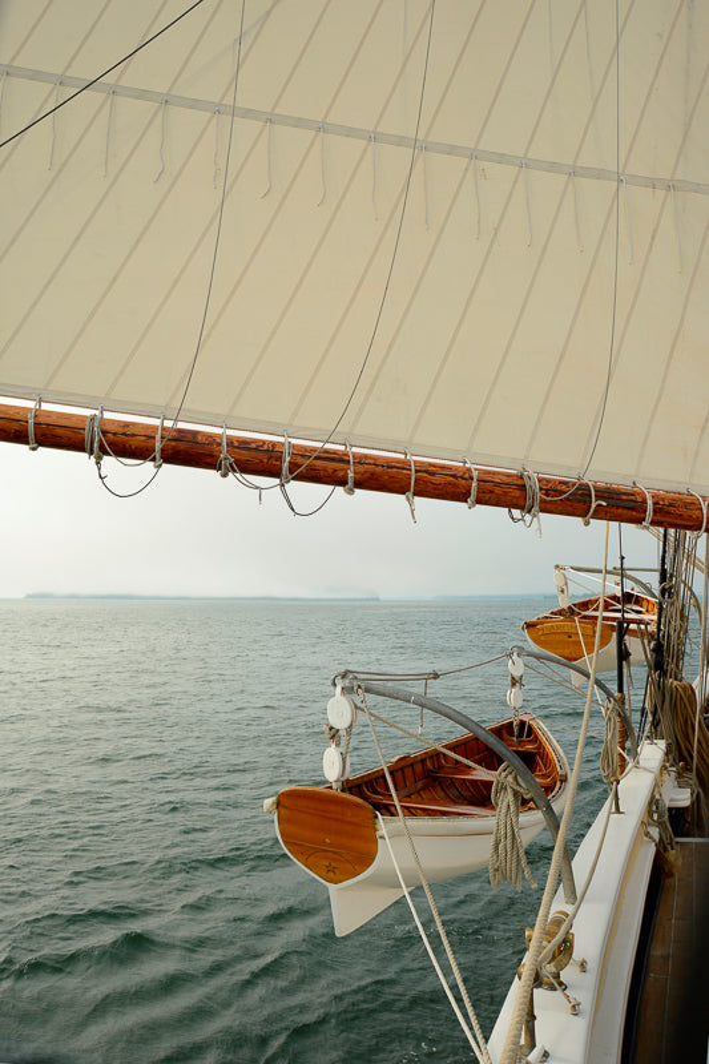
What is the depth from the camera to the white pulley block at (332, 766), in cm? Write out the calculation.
Opposite edges: (333, 744), (333, 784)
Real span parallel to the image plane: about 23.7 cm
Span in the image = 784 - 744 = 40 px
Focal length: about 770 px
Distance from the camera = focal length * real span / span in the image = 770 * 23.7 / 40 = 456.2 cm
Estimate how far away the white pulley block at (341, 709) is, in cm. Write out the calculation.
Opposite edges: (341, 693), (341, 731)
Real span parallel to the image plane: about 21.8 cm
Span in the image = 731 - 693 = 38 px
Distance from the camera = focal length * real span / span in the image = 770 * 21.8 / 38 = 441.7 cm
